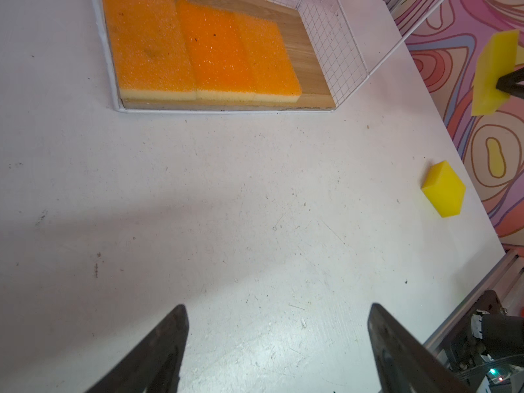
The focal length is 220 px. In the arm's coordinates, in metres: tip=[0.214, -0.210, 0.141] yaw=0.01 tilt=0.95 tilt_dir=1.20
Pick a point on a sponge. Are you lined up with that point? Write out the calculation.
Sponge: at (497, 58)
Where the gripper would land, going straight down: (208, 305)
Gap right in the image ~ 0.313 m
Gap up in the image ~ 0.277 m
Image right, in the arm's axes = (cos(yaw), sin(yaw)) = (cos(0.01), sin(0.01)) = (1.000, 0.010)
Image up, in the arm's axes = (-sin(yaw), cos(yaw)) = (-0.010, 1.000)
Move = gap right * image right + gap up * image up = 0.313 * (1.000, 0.010) + 0.277 * (-0.010, 1.000) = (0.310, 0.280) m
Target = tip + move = (0.214, -0.210) + (0.310, 0.280) = (0.524, 0.070) m
Length of the move = sqrt(0.310**2 + 0.280**2) = 0.418 m
Lined up (within 0.02 m)? 0.418 >= 0.02, so no
